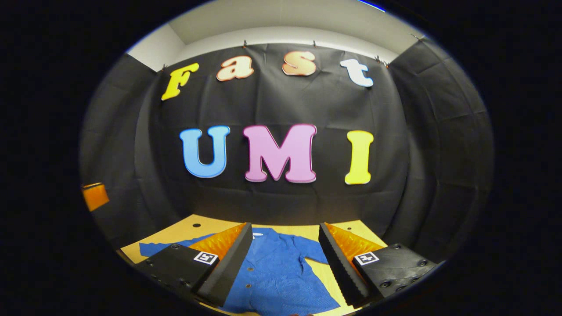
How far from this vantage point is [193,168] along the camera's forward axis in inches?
26.99

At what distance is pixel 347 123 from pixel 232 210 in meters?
0.84

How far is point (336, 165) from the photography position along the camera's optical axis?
673 mm

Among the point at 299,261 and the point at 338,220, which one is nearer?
the point at 299,261

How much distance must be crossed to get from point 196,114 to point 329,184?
0.86 m

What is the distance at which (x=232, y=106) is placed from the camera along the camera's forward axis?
65.6 cm

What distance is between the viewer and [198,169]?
2.250 ft

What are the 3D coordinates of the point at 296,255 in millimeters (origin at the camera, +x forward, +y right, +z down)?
(436, 56, 421)

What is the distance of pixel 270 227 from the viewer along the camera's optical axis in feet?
2.38

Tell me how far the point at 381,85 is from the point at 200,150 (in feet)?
4.07

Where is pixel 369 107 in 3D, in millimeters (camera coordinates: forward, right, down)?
(651, 518, -364)

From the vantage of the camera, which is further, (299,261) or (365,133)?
(365,133)

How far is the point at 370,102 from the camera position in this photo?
648mm

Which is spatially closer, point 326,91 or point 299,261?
point 299,261

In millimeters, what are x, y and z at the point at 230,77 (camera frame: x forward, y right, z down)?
(642, -299, -555)

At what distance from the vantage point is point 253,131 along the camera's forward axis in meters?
0.66

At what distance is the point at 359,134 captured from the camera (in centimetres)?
65.9

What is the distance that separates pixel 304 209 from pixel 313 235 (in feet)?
0.56

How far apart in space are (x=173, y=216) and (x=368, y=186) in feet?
4.32

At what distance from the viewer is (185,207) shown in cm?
73.4

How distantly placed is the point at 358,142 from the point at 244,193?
675 mm
